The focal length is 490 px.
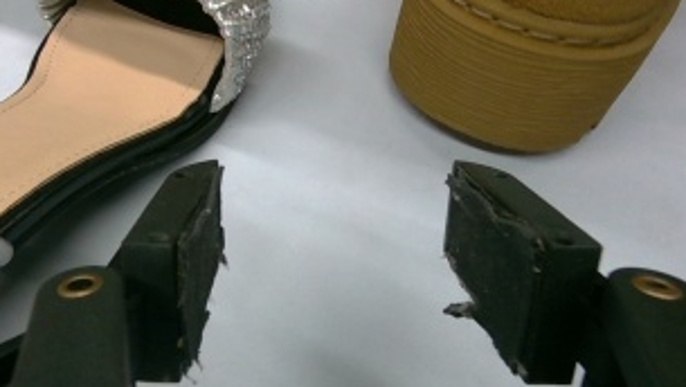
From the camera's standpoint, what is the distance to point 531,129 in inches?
6.72

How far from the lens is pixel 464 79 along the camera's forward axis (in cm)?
16.5

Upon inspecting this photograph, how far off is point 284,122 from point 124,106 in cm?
5.8

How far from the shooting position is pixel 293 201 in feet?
0.542

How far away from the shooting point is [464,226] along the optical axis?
95 millimetres

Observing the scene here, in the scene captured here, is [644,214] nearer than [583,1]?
No

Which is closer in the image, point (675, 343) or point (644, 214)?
point (675, 343)

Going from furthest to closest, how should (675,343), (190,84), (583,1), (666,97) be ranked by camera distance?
(666,97) → (190,84) → (583,1) → (675,343)

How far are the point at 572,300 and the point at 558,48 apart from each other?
0.102 meters

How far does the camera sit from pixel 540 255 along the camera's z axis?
0.238ft

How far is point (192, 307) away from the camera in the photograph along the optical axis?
0.074m

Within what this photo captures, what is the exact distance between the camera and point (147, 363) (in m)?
0.072

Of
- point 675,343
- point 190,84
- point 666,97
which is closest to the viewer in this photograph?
point 675,343

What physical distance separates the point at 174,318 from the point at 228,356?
0.231ft

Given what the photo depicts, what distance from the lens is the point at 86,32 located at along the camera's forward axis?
0.183 m

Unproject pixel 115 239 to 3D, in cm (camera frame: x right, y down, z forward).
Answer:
(-7.3, 1.5, 15.0)

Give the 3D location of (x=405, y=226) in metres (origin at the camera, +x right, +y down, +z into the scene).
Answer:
(0.020, 0.010, 0.163)

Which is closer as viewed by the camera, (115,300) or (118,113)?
(115,300)

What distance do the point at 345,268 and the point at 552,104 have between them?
0.085 metres

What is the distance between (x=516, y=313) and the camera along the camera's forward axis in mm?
79

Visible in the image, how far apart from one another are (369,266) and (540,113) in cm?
7.5

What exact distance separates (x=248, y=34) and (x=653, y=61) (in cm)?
17.6

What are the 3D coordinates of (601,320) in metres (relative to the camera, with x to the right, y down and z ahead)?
(0.035, 0.017, 0.071)
